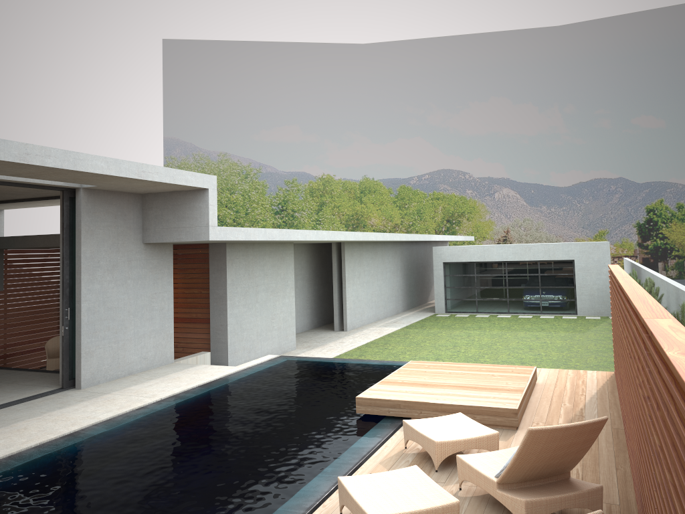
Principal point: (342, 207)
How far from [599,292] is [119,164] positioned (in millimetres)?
19268

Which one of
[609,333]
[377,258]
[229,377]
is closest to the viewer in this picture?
[229,377]

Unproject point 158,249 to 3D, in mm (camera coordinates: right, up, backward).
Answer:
(-3542, -822, -11403)

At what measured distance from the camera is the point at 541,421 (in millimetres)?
7068

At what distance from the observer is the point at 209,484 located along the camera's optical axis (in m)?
5.49

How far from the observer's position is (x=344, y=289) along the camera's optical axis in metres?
19.9

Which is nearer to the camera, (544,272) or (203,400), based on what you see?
(203,400)

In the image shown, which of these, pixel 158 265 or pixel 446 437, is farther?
pixel 158 265

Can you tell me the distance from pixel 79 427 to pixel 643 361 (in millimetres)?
6773

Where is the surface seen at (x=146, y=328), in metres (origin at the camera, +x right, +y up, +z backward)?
(-3.64, -2.25, -10.99)

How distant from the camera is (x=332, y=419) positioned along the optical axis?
7446 mm

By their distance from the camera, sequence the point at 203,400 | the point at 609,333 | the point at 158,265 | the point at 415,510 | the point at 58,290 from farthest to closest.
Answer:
the point at 609,333 → the point at 58,290 → the point at 158,265 → the point at 203,400 → the point at 415,510

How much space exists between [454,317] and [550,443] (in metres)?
19.2

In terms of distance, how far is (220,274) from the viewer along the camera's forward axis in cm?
1354

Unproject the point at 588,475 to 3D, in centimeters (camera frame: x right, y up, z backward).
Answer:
(225, -246, -542)

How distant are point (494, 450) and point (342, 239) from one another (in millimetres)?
10370

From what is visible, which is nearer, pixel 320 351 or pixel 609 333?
pixel 320 351

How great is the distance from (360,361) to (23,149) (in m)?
6.87

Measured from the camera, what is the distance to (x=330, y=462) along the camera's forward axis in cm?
597

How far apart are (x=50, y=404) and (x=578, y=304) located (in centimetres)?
1927

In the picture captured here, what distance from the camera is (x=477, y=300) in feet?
79.4

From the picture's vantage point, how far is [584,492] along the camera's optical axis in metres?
4.42

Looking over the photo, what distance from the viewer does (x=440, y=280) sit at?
2468cm
